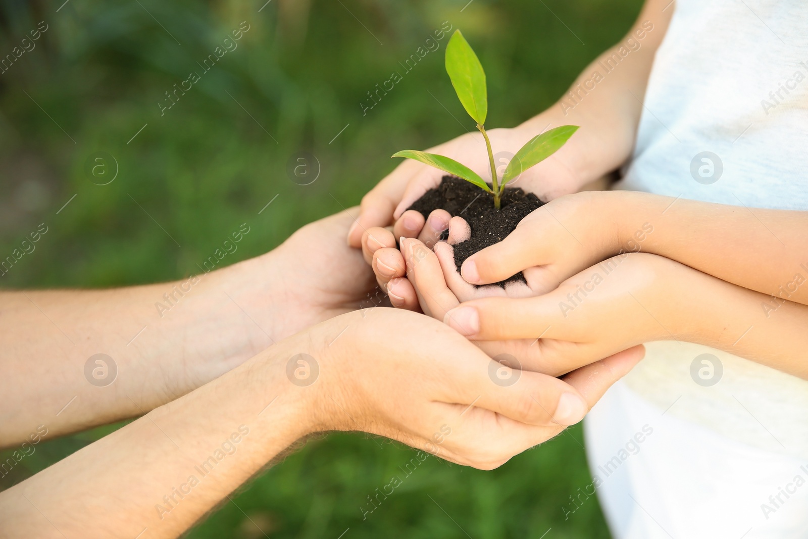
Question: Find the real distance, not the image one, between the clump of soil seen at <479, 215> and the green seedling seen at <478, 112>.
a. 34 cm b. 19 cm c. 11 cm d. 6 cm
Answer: d.

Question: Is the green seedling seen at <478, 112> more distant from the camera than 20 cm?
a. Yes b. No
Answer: a.

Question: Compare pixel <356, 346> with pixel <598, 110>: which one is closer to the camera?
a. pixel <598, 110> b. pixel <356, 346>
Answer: b.

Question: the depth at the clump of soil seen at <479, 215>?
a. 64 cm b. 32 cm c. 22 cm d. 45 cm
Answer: d.

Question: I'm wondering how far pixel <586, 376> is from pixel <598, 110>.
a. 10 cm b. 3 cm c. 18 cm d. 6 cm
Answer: c.

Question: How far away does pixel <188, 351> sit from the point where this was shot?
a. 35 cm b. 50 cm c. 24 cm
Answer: b.

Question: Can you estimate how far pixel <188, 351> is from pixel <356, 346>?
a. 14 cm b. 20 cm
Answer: a.

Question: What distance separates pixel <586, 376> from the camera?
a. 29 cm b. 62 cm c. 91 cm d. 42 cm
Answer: d.

